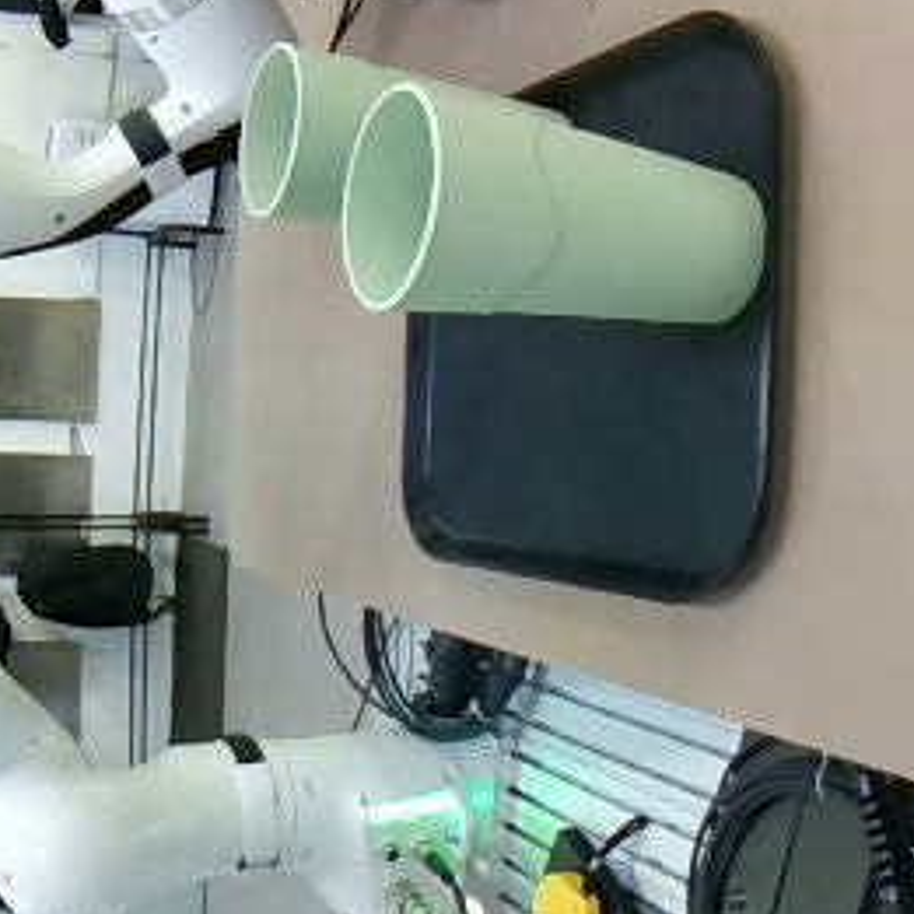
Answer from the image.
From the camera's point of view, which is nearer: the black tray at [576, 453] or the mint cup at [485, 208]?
the mint cup
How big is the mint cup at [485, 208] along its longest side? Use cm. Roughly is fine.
approximately 17 cm
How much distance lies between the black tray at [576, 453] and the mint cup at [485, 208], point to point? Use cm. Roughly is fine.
approximately 22 cm
